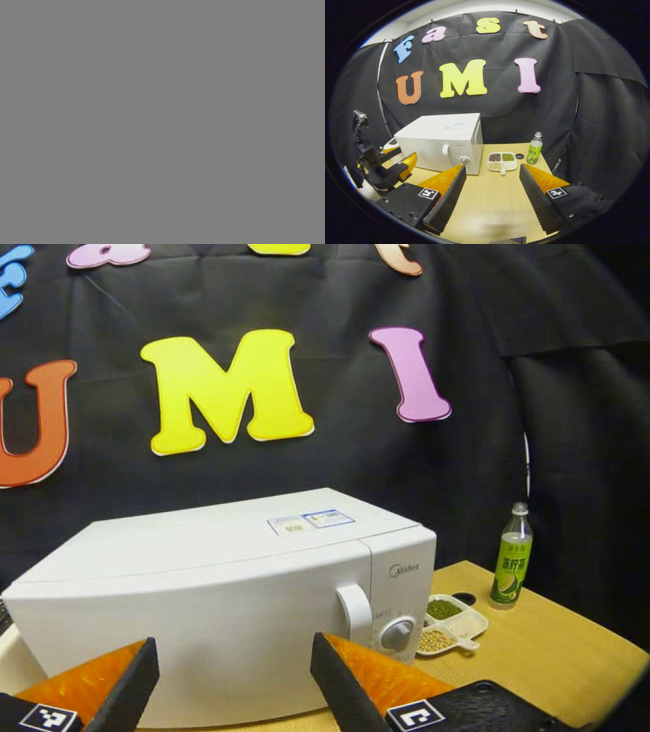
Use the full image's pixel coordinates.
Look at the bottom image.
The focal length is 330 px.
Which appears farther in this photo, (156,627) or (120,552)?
(120,552)

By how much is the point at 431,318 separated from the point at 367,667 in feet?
3.00

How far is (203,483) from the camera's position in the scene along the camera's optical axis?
60.5 cm

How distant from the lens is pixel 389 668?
10.9 cm

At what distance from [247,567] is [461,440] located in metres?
0.72

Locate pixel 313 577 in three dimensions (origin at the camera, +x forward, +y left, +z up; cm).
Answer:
(23.7, 0.7, -7.7)

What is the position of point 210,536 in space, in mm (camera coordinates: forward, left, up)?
(299, 112, -55)

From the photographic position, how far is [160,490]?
566mm

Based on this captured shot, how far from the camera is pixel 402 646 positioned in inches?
11.18

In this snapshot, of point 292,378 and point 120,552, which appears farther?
point 292,378

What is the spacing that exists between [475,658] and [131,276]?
107.3 cm

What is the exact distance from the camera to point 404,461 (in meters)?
0.76

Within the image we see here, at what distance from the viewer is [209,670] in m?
0.22

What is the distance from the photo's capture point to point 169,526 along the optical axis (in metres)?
0.34

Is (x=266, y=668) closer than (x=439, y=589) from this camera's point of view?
Yes

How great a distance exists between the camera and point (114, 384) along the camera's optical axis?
0.51 meters

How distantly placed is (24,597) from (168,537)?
0.17 metres
